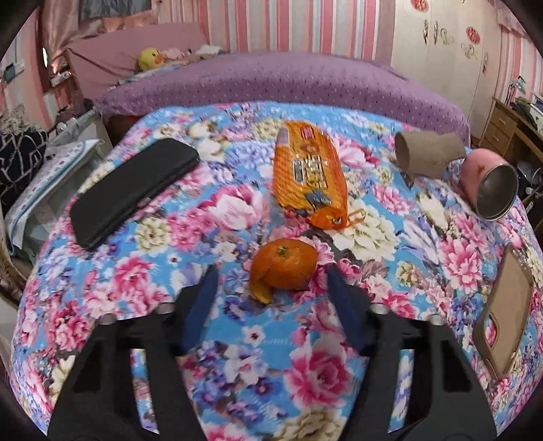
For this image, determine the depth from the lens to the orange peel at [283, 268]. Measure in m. 0.111 m.
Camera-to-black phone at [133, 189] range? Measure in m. 0.164 m.
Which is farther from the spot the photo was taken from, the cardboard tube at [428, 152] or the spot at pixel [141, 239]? The cardboard tube at [428, 152].
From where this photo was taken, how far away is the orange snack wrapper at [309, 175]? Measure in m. 0.188 m.
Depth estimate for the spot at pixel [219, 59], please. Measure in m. 1.217 m.
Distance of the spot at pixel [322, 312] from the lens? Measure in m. 0.112 m.
